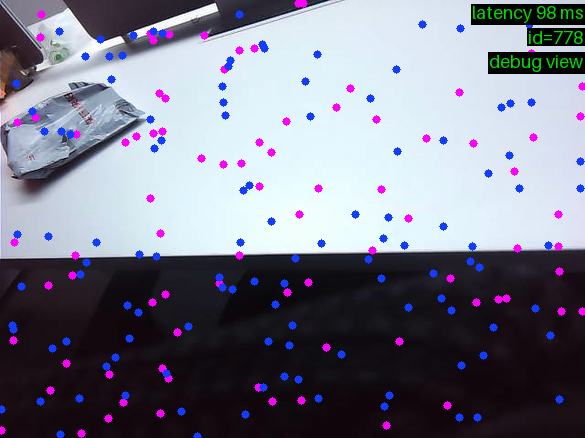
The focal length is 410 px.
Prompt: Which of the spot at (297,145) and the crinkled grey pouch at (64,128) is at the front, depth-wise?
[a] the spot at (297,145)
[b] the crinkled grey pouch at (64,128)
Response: a

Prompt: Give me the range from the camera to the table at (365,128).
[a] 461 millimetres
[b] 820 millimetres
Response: a

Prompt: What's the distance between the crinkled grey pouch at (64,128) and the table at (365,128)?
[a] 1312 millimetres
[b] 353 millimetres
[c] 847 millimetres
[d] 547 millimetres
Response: d

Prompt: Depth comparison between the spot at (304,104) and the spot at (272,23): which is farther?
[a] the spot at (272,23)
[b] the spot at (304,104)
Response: a

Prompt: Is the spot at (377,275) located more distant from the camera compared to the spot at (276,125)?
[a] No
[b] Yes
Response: a

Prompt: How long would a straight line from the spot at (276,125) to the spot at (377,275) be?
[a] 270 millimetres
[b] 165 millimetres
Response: a

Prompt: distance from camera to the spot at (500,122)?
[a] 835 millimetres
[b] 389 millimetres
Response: b

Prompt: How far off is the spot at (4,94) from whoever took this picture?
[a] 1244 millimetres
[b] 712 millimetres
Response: a

